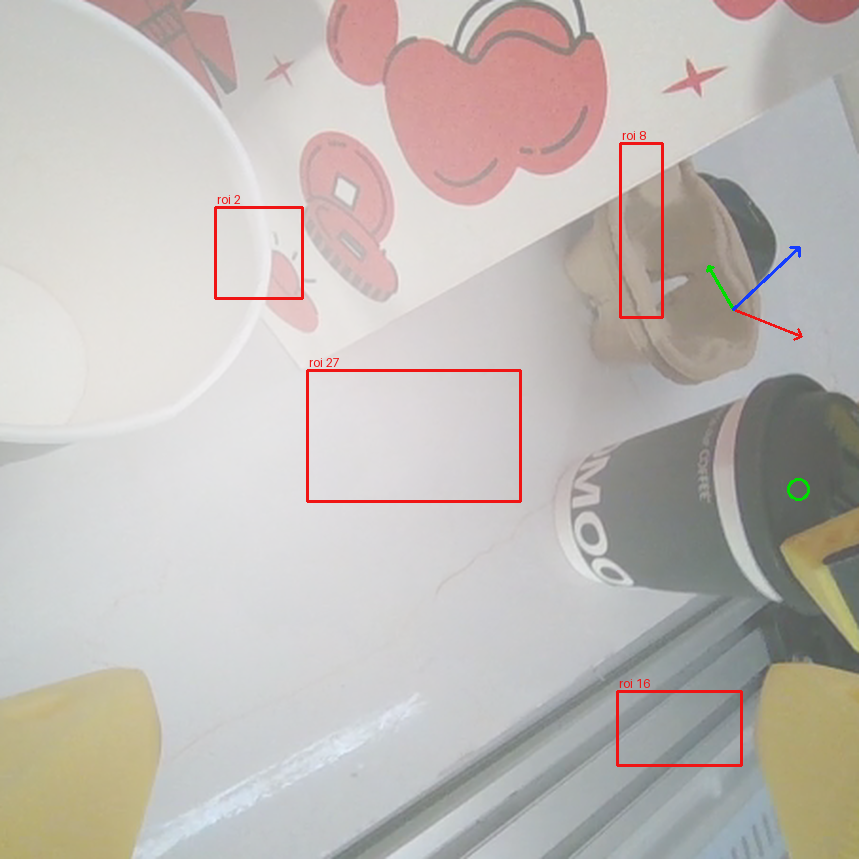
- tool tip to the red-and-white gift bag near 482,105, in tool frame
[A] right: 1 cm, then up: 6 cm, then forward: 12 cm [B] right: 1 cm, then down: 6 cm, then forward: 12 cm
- A
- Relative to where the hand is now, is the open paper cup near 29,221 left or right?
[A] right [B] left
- B
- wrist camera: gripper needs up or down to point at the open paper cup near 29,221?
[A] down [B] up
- B
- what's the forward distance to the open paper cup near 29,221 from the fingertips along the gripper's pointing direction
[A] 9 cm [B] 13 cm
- B
